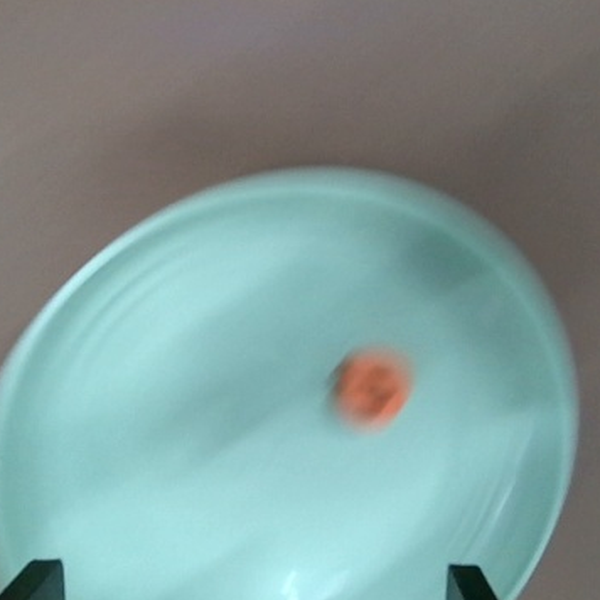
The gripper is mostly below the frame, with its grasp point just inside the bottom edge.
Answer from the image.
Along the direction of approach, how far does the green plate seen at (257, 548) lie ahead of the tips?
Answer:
7.1 cm
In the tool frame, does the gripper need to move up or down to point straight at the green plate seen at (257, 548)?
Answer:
down
